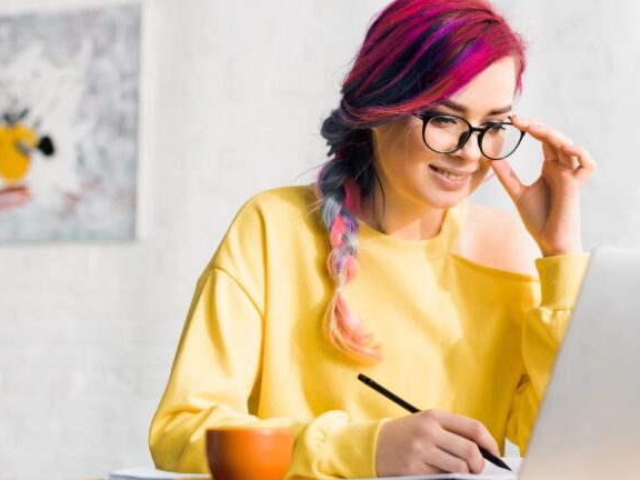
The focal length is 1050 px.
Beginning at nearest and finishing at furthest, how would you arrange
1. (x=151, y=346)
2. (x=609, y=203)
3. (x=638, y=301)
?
(x=638, y=301)
(x=609, y=203)
(x=151, y=346)

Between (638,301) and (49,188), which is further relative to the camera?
(49,188)

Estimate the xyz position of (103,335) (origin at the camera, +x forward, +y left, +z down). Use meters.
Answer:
(3.34, 0.69, 0.30)

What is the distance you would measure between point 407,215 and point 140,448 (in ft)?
6.52

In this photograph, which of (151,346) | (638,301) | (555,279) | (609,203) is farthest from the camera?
(151,346)

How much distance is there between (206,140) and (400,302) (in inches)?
73.0

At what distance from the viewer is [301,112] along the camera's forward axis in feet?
10.3

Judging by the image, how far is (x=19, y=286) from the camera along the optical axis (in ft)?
11.4

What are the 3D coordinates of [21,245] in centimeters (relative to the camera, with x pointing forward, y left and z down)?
(347, 98, 2)

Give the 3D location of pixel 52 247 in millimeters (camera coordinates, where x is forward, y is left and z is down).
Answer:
(3433, 872, 24)

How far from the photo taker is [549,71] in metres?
2.84

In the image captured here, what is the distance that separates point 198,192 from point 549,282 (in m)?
1.99

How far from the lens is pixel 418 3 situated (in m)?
1.44

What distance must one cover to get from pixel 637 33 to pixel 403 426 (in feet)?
6.76

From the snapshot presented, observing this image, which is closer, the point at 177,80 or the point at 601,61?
the point at 601,61

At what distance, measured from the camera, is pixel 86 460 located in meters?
3.34

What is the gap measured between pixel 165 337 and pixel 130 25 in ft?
3.30

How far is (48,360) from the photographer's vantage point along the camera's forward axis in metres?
3.40

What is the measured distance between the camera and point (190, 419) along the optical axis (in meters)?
1.26

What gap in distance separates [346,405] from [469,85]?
0.47 m

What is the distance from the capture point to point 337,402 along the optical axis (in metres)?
1.47

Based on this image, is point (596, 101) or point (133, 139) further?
point (133, 139)

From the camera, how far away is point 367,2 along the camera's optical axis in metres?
3.05
